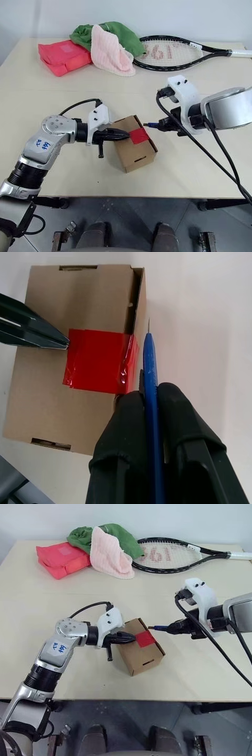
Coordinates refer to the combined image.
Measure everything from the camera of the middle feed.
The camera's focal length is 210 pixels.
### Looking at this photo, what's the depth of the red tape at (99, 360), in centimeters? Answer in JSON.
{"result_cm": 14.5}

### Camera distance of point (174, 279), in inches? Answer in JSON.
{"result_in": 8.3}

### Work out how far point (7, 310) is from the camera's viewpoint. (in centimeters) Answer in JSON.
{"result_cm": 13.2}

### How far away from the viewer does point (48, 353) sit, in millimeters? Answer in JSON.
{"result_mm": 155}

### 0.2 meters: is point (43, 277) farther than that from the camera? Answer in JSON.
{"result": false}

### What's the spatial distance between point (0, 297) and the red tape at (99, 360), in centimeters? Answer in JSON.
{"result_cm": 7.1}

